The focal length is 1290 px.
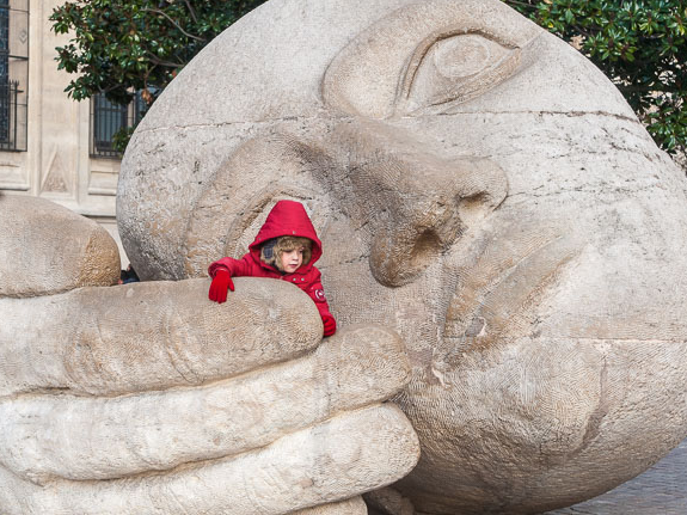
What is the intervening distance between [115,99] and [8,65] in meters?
7.40

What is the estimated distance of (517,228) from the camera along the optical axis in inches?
209

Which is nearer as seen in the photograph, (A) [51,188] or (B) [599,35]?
(B) [599,35]

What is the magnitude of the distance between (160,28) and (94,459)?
12.9 metres

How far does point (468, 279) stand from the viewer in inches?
207

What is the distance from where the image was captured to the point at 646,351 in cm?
526

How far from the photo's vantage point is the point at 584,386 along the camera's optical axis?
5.15 m

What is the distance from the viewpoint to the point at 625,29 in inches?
592

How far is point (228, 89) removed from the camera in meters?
5.89

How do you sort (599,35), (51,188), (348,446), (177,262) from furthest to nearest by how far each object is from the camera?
(51,188) → (599,35) → (177,262) → (348,446)

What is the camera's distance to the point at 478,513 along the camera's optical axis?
19.7ft

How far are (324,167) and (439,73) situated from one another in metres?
0.70

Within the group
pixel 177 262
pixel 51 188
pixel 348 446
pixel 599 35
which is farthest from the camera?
pixel 51 188

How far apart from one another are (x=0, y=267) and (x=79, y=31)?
512 inches

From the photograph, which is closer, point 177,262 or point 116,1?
point 177,262

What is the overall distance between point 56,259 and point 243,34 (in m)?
1.60

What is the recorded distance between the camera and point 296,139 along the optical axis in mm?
5582

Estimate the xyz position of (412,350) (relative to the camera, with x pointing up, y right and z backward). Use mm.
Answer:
(-381, 282, -5347)

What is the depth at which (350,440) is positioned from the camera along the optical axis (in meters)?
4.85

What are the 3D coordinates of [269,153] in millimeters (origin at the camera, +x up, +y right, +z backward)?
(449, -320, -5576)

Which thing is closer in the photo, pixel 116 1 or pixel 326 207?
pixel 326 207

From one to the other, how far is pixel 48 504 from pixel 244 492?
2.82 ft

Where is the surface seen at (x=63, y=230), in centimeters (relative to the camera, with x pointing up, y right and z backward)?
(11, -115, -527)
